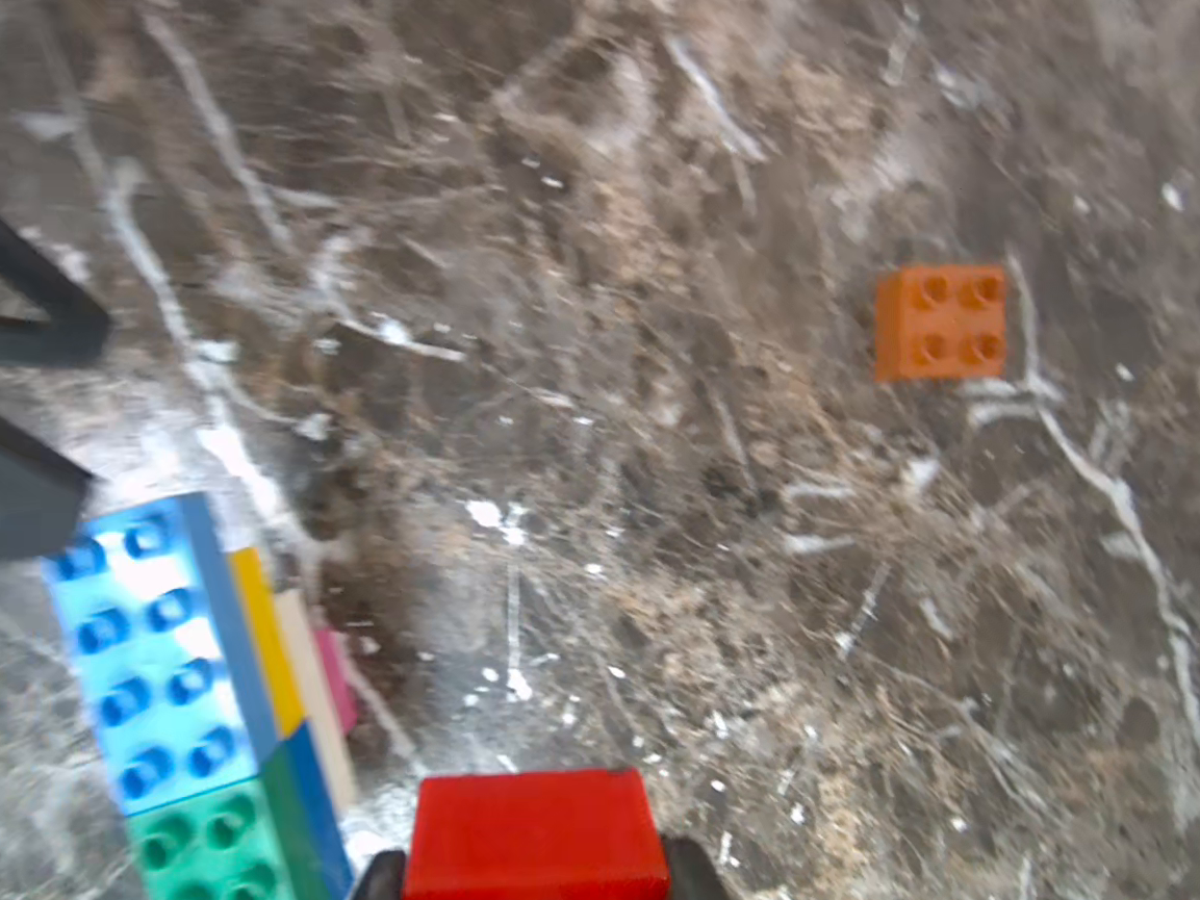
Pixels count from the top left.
Q1. Want the orange brick at (939, 309) closer to the image centre? Push it from which side, left or right?
A1. right

Q2. After a horizontal mirror of the image, is the orange brick at (939, 309) found to the left or right of the blue block at (148, 608)?
A2. left

